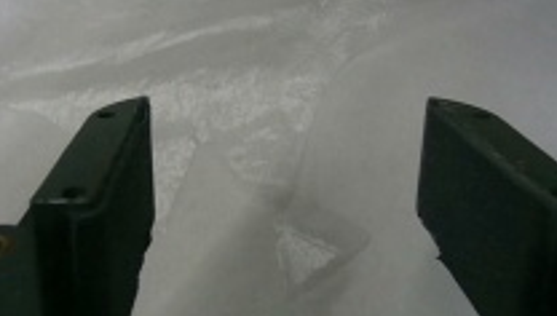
1. Tell me the distance between the camera and the point at (306, 87). (in cm)
15.1 cm
2. distance from camera to the point at (523, 119) (cm)?
14.6 cm
3. Pick the nearer of the point at (44, 170) and the point at (480, 282).
The point at (480, 282)
4. is the point at (140, 129) behind the point at (242, 20) depth-wise
No
5. Please compute the straight-line distance between the point at (287, 30) and the point at (140, 129). (in cm)
7.8 cm
6. What's the depth to the point at (287, 30) (cm)?
15.8 cm
